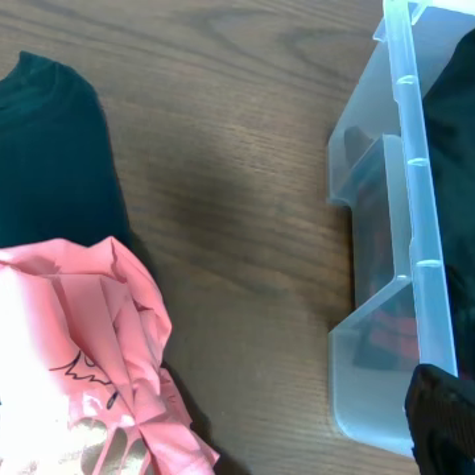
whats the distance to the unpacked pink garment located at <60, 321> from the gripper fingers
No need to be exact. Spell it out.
thirteen centimetres
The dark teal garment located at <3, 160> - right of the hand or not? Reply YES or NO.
NO
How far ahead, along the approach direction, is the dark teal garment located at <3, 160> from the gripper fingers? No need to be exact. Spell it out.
twenty-one centimetres
